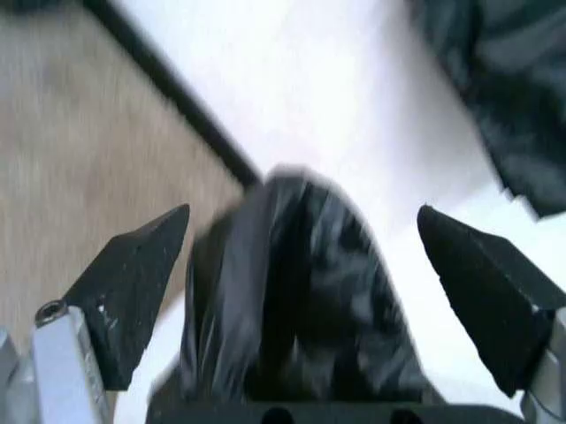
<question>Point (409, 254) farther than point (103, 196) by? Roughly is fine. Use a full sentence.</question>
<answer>The difference in camera distance, point (409, 254) minus point (103, 196), is 0.23 metres.</answer>
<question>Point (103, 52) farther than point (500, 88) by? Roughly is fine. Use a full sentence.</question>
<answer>The difference in camera distance, point (103, 52) minus point (500, 88), is 0.11 metres.</answer>
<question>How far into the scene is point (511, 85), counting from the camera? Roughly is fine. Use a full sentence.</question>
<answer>Point (511, 85) is at a depth of 0.35 metres.</answer>
